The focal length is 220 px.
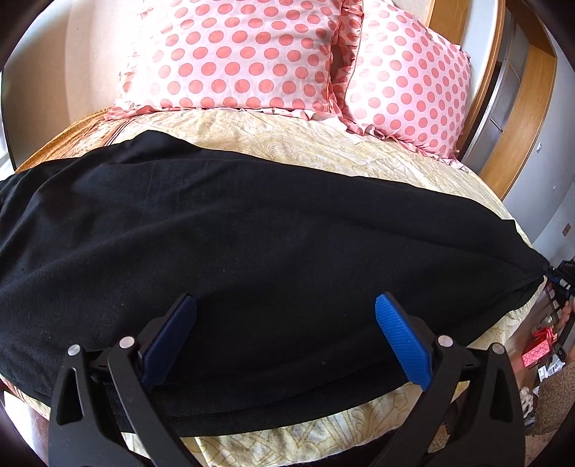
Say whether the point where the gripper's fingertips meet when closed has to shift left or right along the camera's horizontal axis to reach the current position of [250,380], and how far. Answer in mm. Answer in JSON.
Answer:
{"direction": "left", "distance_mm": 18}

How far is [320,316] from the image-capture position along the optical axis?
0.12 meters

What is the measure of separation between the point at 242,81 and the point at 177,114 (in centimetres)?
13.7

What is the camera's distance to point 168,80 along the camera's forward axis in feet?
0.99

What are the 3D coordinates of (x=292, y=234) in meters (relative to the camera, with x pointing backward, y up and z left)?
(-0.161, 0.000, -0.004)

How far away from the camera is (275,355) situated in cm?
10.3

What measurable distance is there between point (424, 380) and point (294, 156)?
0.27 meters

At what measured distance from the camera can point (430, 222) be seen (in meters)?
0.18

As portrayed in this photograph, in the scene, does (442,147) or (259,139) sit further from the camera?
(442,147)

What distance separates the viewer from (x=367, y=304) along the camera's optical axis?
132 mm

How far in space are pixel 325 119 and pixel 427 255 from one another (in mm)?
351

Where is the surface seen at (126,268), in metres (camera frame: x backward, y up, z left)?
(-0.117, -0.022, 0.106)

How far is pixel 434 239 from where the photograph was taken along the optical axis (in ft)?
0.57

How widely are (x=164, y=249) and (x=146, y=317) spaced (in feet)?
0.17

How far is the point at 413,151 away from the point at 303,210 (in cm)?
44.7

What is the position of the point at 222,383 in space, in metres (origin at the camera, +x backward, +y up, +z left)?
(-0.086, -0.072, 0.031)

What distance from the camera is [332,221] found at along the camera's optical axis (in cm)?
17.5

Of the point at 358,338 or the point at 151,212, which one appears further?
the point at 151,212

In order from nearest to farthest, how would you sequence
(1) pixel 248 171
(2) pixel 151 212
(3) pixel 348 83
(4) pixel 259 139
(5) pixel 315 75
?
(2) pixel 151 212
(1) pixel 248 171
(4) pixel 259 139
(5) pixel 315 75
(3) pixel 348 83

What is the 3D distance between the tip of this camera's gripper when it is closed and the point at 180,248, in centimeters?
7.6

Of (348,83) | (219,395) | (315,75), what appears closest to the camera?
(219,395)

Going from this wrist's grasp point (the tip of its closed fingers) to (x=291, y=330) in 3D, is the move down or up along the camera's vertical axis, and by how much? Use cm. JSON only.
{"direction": "down", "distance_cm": 1.9}

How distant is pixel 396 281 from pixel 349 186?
94 millimetres

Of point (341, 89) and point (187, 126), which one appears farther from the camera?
point (341, 89)

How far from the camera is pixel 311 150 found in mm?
298

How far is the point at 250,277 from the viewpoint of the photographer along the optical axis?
5.23 inches

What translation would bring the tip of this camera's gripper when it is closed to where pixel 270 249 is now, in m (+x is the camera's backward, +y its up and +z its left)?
(-0.019, 0.024, 0.011)
